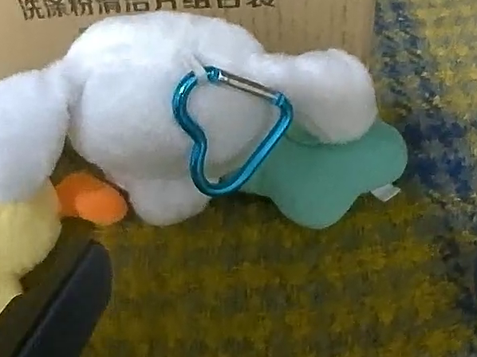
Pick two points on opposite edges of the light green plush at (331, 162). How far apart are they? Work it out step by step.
True size ≈ 5.7 cm
Endpoints: (274, 202), (388, 123)
Size in the image = √((388 − 274)² + (202 − 123)²) = 139 px
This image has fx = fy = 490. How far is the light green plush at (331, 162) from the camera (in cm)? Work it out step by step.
Distance from the camera = focal length × true size / size in the image = 490 × 5.7 / 139 = 20.1 cm
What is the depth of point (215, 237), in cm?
19.7
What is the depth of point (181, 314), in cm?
17.1
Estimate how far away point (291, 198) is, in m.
0.190
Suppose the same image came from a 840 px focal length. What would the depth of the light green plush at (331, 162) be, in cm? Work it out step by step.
Distance from the camera = focal length × true size / size in the image = 840 × 5.7 / 139 = 34.4 cm
